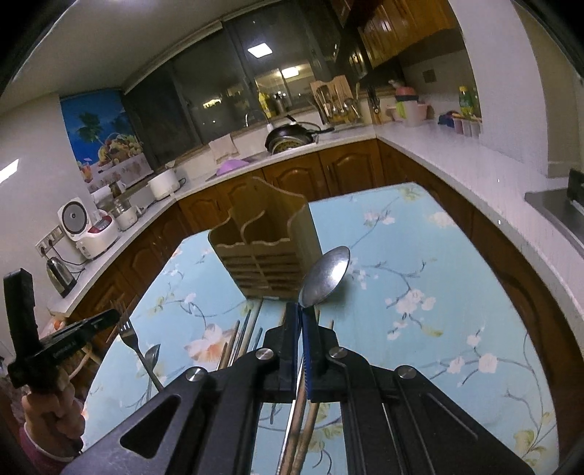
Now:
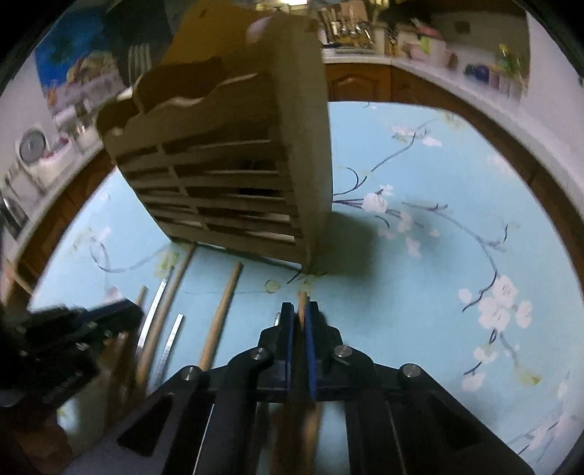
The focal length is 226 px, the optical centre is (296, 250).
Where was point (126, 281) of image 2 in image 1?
[220, 320]
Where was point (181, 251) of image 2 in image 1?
[255, 302]
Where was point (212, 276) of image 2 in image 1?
[274, 310]
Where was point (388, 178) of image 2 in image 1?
[357, 252]
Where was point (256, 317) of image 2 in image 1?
hidden
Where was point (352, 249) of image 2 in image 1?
[335, 291]
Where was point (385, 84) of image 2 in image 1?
[375, 154]
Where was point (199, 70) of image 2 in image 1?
[262, 222]
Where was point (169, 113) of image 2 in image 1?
[259, 246]
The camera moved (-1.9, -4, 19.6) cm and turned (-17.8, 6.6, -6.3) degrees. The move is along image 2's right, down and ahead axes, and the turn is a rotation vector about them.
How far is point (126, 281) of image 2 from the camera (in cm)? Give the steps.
Same point in image 1: (220, 320)
Lens distortion: too large to triangulate
Estimated depth ~ 16.6 cm
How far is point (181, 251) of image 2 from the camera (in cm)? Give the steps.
Same point in image 1: (255, 302)
Lens distortion: too large to triangulate
Estimated depth ~ 17.6 cm
